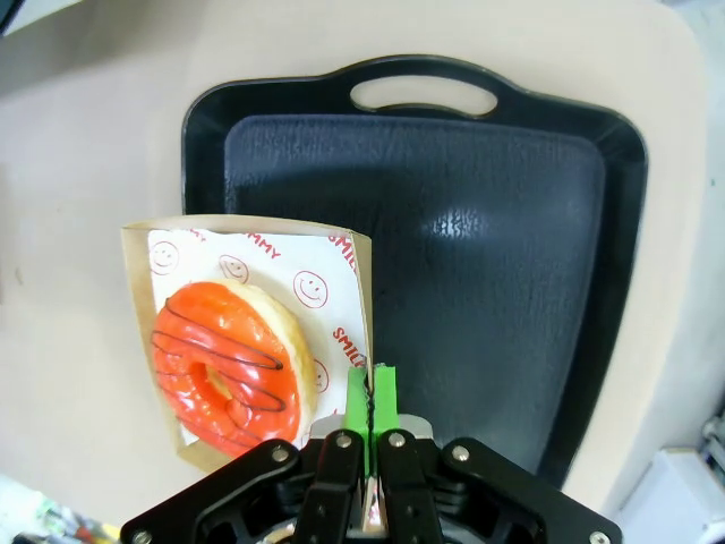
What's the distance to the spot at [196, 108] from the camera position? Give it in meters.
0.21
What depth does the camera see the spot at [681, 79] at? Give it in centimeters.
21
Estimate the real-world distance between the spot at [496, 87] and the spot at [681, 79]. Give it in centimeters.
16
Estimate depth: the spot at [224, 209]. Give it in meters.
0.26
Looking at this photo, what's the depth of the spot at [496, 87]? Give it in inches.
8
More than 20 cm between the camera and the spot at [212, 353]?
no
